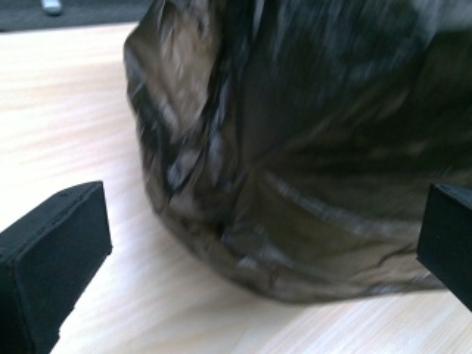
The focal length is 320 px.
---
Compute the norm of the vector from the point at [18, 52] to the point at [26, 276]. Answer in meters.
0.343m
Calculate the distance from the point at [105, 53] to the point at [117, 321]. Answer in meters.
0.277m
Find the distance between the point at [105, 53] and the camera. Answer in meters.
0.346m
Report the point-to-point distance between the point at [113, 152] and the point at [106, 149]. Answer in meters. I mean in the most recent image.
0.006m
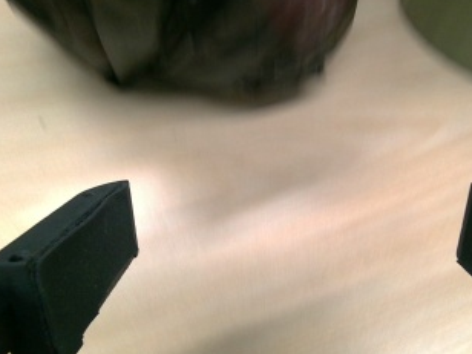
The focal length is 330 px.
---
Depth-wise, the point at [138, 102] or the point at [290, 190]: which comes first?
The point at [290, 190]
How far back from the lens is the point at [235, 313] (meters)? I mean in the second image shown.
0.136m
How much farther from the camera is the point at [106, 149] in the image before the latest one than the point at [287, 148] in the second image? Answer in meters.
0.097m
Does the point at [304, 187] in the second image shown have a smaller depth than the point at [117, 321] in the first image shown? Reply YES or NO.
YES
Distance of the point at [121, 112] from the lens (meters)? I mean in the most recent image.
0.186m
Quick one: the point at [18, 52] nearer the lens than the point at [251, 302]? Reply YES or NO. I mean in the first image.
NO
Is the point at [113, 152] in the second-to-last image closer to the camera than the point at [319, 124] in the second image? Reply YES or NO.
NO
